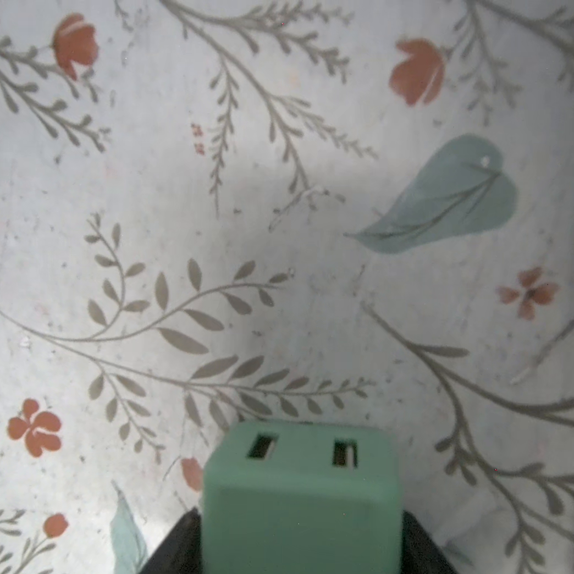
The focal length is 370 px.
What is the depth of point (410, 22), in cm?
7.5
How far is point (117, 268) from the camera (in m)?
0.09
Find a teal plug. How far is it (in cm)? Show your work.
Location: (301, 525)
Opposite edges: (201, 540), (401, 540)
Apparent size = 401 - 201 = 200 px
Real size ≈ 4.0 cm
Distance from the camera = focal length · real size / apparent size = 370 · 4.0 / 200 = 7.4 cm
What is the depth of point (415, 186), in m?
0.08
